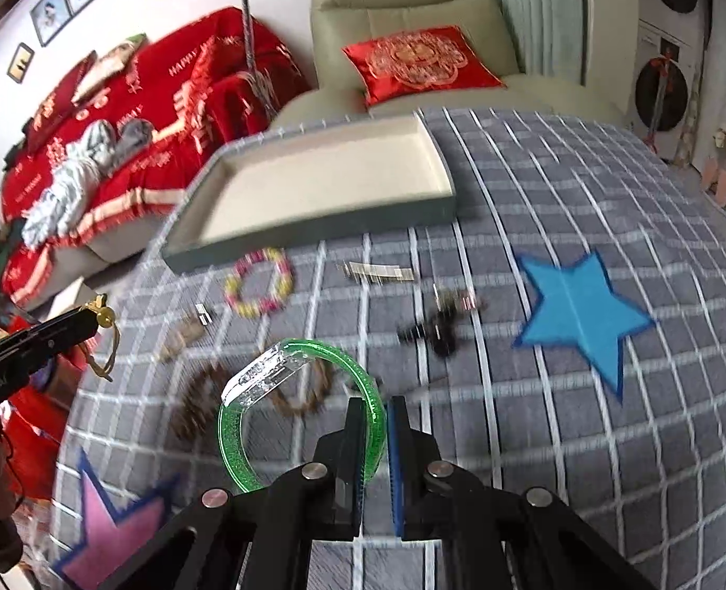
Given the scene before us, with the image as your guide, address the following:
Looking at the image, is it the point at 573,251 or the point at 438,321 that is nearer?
the point at 438,321

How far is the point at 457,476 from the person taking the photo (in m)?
0.066

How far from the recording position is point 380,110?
753 mm

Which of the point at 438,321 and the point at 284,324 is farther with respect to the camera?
the point at 284,324

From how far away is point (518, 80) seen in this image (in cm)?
77.2

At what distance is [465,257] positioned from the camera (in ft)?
0.802

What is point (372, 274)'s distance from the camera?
24.8 cm

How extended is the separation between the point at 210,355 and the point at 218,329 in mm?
24

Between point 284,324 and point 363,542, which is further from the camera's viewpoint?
point 284,324

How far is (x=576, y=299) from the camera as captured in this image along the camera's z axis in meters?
0.202

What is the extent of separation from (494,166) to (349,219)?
0.188 metres

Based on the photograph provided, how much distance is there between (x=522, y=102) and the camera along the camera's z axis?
2.132ft

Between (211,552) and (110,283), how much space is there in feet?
6.064

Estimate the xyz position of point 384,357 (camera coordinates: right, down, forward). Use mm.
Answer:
(14, 40, 204)

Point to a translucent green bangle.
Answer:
(306, 415)

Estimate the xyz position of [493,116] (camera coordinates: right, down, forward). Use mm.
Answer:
(193, -277, 411)

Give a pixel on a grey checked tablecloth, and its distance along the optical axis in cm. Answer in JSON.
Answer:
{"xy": [540, 441], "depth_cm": 15.0}

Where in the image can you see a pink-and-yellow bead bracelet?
(259, 283)

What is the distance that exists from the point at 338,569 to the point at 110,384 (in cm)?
27.0

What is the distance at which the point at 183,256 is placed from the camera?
11.17 inches

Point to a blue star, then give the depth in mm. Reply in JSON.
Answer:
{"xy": [582, 315], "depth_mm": 193}
